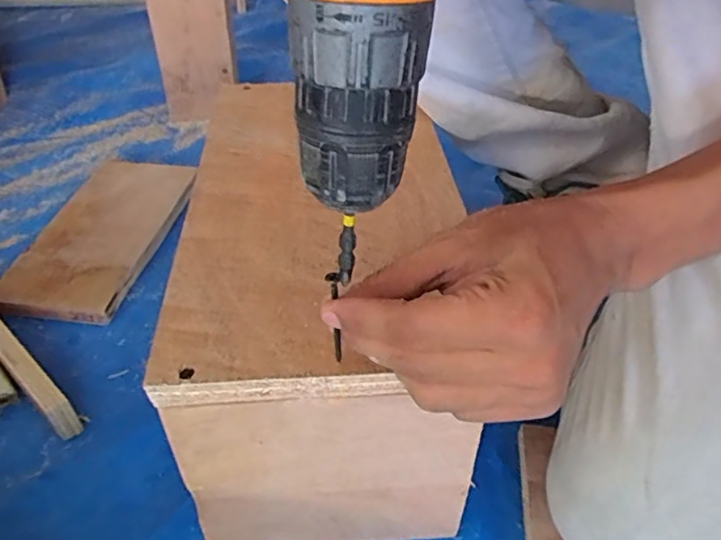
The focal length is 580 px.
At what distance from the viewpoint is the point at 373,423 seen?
0.297 m

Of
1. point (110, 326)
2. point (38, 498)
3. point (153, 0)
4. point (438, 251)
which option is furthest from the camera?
point (153, 0)

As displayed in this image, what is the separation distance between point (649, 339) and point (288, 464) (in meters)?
0.200

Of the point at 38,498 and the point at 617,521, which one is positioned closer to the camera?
the point at 617,521

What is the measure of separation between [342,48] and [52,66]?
1081 millimetres

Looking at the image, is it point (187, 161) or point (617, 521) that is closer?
point (617, 521)

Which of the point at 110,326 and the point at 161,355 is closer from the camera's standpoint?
the point at 161,355

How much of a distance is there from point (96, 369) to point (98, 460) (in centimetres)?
8.9

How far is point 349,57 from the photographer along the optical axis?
17.4 centimetres

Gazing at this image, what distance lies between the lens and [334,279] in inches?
9.74

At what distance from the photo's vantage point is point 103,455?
437 mm

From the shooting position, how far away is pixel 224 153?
42.7 cm

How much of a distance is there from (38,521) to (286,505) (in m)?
0.191

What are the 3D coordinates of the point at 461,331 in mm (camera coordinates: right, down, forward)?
(37, 23, 214)

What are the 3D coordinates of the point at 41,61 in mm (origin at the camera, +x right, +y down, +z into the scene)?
(-603, -396, 1069)

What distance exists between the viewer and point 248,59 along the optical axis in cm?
99.9

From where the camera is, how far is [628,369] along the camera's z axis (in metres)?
0.302

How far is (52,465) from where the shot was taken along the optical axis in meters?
0.428

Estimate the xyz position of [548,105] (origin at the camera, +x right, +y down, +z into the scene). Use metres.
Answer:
(0.148, -0.130, 0.463)

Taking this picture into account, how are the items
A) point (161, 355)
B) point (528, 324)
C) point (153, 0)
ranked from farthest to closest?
point (153, 0) > point (161, 355) > point (528, 324)

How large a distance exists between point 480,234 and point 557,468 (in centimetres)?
16.1

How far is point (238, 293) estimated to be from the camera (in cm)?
31.1

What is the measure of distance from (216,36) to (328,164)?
0.686 metres
